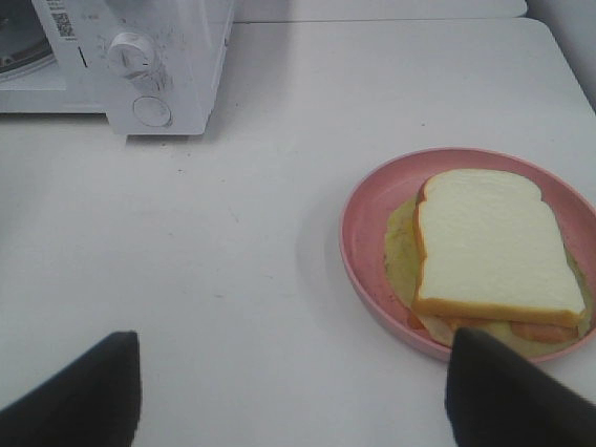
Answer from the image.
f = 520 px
Okay so which is closer to the fingers, the sandwich at 493,247 or the round pink plate at 363,215? Tell me briefly. Looks like the sandwich.
